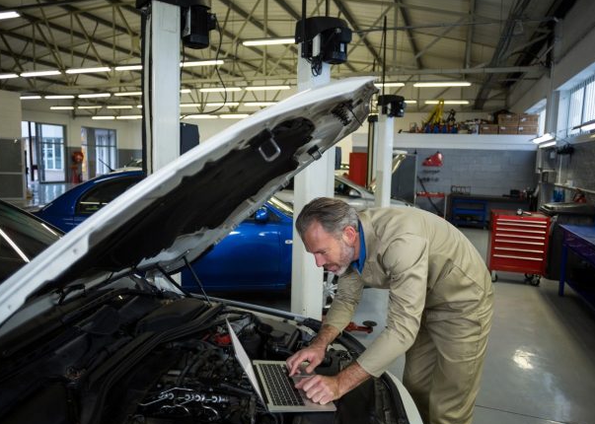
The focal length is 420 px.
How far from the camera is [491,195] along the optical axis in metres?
10.3

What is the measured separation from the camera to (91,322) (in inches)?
57.9

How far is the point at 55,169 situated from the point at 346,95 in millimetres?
21545

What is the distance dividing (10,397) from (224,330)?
76cm

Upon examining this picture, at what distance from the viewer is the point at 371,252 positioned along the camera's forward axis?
1.53m

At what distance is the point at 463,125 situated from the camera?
425 inches

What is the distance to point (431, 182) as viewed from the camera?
11030mm

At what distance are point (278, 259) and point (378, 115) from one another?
7.91 ft

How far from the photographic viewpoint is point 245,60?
1292 cm

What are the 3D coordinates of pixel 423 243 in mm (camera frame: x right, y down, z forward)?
(431, 106, 1424)

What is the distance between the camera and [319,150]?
163 centimetres

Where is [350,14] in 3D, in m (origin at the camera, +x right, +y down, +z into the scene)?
(1.20, -4.46, 9.40)

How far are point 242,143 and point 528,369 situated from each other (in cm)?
307

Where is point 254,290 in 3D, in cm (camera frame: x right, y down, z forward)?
(-43, 77, 413)

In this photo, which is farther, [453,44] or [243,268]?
[453,44]

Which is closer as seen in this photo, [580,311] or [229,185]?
[229,185]

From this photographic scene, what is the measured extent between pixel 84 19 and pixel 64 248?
37.0 ft

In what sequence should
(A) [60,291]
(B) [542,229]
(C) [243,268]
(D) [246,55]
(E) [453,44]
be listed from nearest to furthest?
1. (A) [60,291]
2. (C) [243,268]
3. (B) [542,229]
4. (E) [453,44]
5. (D) [246,55]

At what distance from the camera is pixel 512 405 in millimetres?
2601

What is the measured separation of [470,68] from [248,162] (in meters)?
9.61

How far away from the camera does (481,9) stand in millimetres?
8045

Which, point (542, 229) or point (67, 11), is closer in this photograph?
point (542, 229)

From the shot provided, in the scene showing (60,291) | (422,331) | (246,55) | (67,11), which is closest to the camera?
(60,291)
